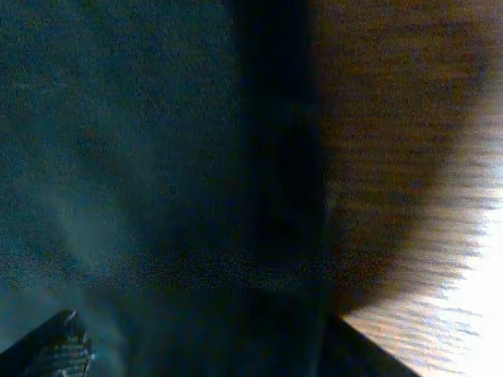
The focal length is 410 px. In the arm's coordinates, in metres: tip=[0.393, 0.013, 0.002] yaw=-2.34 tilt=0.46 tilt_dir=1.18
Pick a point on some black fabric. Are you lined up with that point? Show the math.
Black fabric: at (56, 146)
Going straight down, the gripper lands at: (212, 300)
Error right in the picture ≈ -0.043 m
Error up in the picture ≈ 0.033 m
Picture right, in the arm's axes = (cos(yaw), sin(yaw)) = (cos(-2.34), sin(-2.34)) = (-0.696, -0.718)
Picture up, in the arm's axes = (-sin(yaw), cos(yaw)) = (0.718, -0.696)
Move = error right · picture right + error up · picture up = -0.043 · (-0.696, -0.718) + 0.033 · (0.718, -0.696) = (0.054, 0.008) m
Target = tip + move = (0.393, 0.013) + (0.054, 0.008) = (0.447, 0.021) m
Length of the move = √(0.054² + 0.008²) = 0.055 m
Lined up (within 0.02 m)? 0.055 ≥ 0.02, so no
